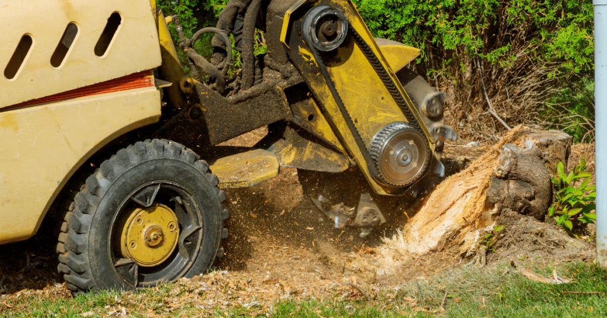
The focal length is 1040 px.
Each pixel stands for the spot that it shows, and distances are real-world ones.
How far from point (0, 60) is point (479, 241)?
4104 millimetres

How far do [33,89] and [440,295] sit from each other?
2.96 meters

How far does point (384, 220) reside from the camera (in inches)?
333

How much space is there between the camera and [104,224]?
5.63m

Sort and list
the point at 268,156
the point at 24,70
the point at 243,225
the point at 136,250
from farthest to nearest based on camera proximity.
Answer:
the point at 243,225 > the point at 268,156 > the point at 136,250 > the point at 24,70

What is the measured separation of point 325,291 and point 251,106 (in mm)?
1355

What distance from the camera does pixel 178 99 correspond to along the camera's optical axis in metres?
6.83

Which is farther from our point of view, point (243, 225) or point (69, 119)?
point (243, 225)

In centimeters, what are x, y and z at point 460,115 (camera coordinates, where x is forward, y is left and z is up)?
(1298, -196, 54)

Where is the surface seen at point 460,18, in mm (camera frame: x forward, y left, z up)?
(11547, -1746, 1561)

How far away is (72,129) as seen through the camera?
5.34 m

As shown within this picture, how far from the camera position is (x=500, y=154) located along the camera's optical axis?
8.12 metres

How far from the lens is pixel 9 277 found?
6.46 m

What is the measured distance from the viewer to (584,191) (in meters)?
8.16

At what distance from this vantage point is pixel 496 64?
12641 mm

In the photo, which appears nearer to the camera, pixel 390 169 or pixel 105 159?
pixel 105 159

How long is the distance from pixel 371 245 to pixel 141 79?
134 inches

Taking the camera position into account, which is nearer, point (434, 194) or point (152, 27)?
point (152, 27)

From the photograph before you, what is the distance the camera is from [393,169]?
7.59m

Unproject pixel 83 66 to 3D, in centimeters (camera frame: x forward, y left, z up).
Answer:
(541, 115, 48)

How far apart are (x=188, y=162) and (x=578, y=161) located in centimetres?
658

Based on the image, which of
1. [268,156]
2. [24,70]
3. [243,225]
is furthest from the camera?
[243,225]

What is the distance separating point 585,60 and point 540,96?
6.15 feet
